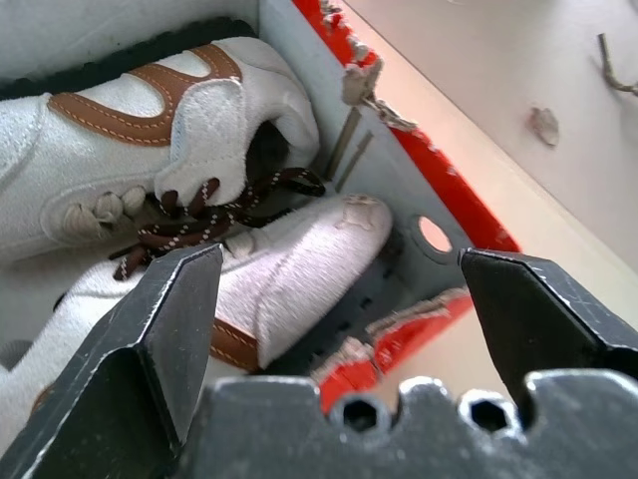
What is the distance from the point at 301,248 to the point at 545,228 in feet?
0.48

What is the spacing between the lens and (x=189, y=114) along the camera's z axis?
135 millimetres

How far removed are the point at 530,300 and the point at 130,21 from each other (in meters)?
0.17

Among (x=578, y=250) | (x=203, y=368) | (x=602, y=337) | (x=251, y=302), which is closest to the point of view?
(x=602, y=337)

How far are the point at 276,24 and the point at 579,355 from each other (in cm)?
16.5

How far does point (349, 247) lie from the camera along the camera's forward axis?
0.468ft

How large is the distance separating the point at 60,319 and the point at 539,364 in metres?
0.13

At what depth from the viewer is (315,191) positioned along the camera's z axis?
176mm

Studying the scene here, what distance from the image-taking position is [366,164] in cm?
16.2

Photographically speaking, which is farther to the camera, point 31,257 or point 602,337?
point 31,257

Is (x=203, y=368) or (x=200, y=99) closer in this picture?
(x=203, y=368)

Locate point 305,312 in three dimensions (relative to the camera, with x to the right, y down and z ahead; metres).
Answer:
(-0.003, 0.024, 0.129)

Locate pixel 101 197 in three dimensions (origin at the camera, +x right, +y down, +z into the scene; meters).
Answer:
(-0.072, -0.014, 0.133)

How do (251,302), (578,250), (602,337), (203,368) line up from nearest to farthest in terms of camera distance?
(602,337), (203,368), (251,302), (578,250)

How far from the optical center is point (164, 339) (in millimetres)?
64

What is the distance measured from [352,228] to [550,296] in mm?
88

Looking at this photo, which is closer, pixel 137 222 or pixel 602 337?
pixel 602 337

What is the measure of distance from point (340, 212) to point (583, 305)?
0.10 meters

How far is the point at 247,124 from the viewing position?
146mm

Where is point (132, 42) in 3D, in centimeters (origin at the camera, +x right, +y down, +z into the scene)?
(-7.3, -7.9, 15.6)

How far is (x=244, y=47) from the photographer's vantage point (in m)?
0.16

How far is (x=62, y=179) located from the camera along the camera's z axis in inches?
4.90

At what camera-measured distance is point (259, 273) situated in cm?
13.2
